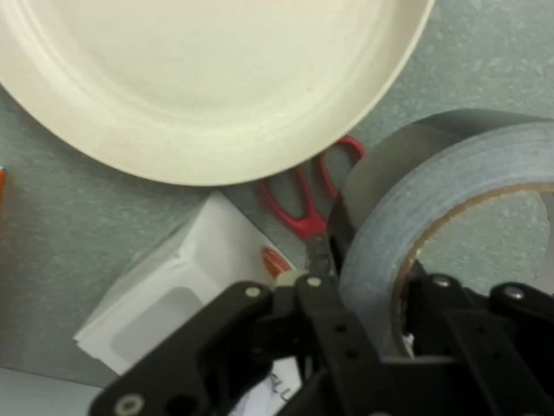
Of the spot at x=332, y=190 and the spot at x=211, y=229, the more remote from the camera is the spot at x=332, y=190.
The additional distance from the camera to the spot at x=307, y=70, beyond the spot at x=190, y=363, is 0.156 metres.
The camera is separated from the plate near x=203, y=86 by 0.257 metres.
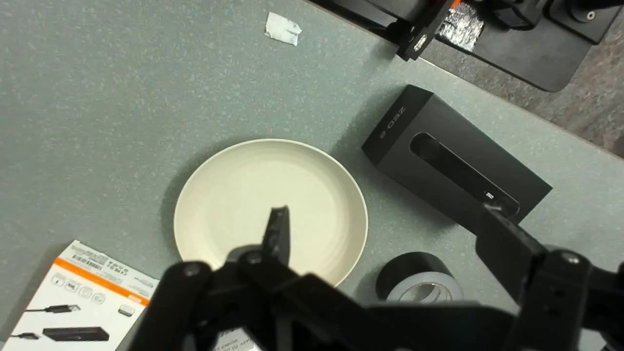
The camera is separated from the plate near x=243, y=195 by 0.483 metres.
